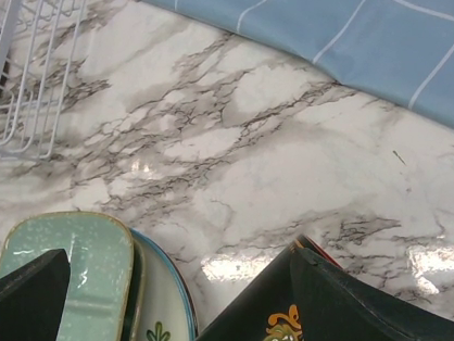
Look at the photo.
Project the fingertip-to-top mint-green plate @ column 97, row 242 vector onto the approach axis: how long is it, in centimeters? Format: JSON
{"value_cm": 11.7}
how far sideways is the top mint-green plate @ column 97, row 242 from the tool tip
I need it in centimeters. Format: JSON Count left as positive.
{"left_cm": 7.2}
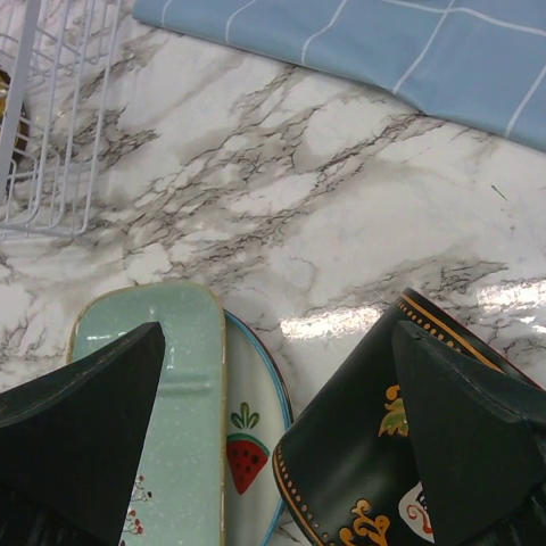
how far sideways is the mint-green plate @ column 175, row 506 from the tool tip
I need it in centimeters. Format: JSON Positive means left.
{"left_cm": 7.2}
